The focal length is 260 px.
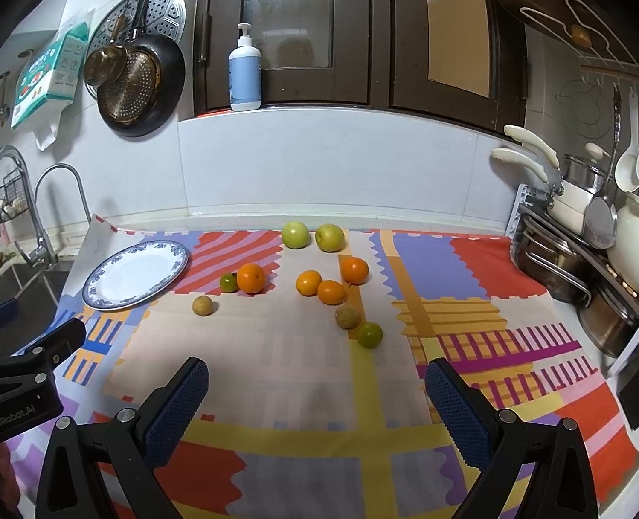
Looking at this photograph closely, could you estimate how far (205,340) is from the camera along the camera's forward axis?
10.93 inches

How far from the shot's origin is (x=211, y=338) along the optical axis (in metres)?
0.281

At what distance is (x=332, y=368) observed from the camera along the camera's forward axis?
0.254 meters

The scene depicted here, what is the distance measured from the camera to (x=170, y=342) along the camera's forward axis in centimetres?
27.0

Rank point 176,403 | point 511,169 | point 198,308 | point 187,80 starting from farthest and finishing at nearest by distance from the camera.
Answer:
point 511,169 → point 187,80 → point 198,308 → point 176,403

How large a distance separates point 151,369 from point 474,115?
0.727 m

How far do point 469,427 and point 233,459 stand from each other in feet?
0.632

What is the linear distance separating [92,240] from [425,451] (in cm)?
66.2

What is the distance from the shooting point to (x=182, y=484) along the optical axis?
0.433ft

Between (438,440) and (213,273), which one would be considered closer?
(438,440)

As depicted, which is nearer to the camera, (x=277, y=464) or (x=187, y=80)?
(x=277, y=464)

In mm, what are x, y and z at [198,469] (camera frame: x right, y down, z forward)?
(-101, 171, 148)

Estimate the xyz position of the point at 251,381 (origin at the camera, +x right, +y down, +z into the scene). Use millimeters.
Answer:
(-67, 120, 235)

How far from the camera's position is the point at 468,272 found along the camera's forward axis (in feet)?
1.380

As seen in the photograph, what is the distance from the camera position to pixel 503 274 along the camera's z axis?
0.419m

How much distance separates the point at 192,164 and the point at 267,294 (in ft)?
1.029

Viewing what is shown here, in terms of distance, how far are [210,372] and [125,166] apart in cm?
49.9

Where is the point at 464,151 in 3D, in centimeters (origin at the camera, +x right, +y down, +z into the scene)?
(28.4, -22.0, 43.4)

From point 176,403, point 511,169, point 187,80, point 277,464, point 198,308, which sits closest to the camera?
point 176,403

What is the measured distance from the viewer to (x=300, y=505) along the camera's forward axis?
13.2 cm

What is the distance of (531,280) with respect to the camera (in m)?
0.396

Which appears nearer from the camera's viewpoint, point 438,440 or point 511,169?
point 438,440

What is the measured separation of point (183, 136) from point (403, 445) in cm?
57.8
